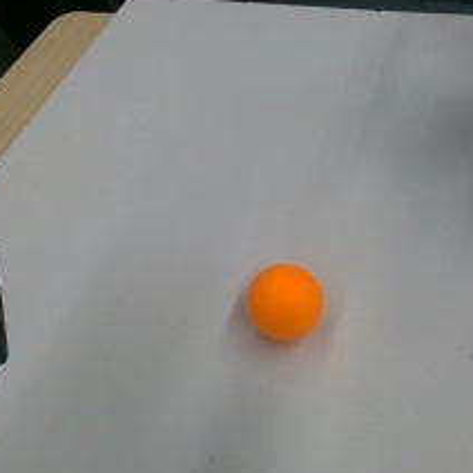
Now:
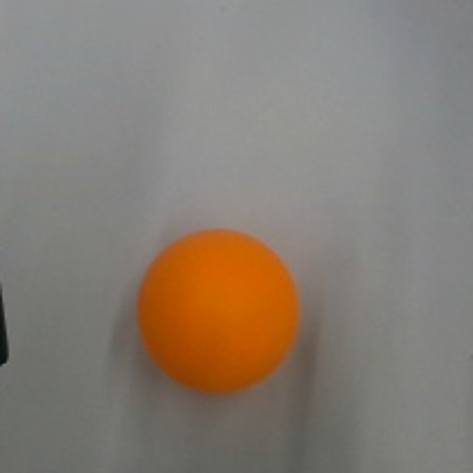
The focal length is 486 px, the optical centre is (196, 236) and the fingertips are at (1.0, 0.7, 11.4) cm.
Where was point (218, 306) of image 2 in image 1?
[281, 295]
